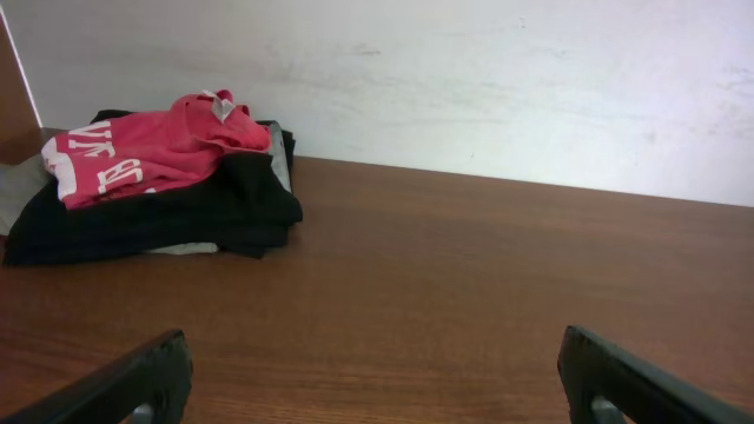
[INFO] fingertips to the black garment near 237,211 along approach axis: 28 cm
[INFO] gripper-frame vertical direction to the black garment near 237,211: down
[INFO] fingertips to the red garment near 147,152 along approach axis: 33 cm
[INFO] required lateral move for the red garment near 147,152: left
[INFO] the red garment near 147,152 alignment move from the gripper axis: 25 cm left, then 5 cm down
